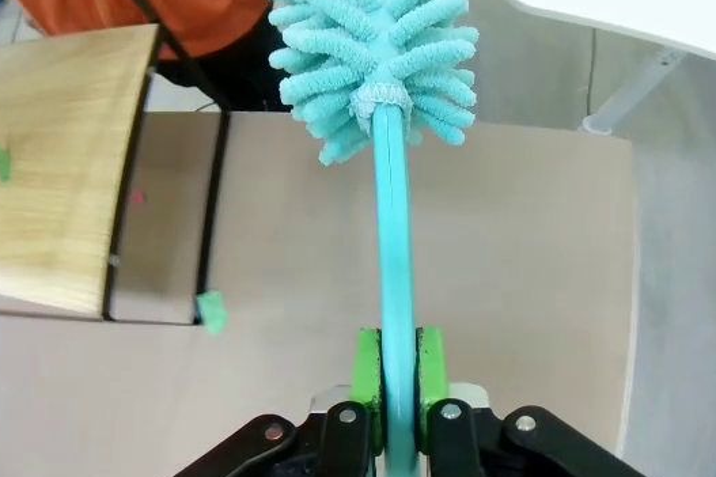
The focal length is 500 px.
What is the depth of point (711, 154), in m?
1.186
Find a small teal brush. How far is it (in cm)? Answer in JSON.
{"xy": [375, 52], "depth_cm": 14.8}
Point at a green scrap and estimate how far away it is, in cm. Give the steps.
Position in the image: (209, 303)
Edges: (207, 291), (219, 331)
Size in pixels = sqrt((219 - 207)**2 + (331 - 291)**2) = 42 px
Physical size ~ 4.0 cm
Distance = focal length * physical size / size in pixels = 500 * 4.0 / 42 = 47.6 cm
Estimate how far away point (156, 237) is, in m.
0.473
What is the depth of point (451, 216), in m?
0.425
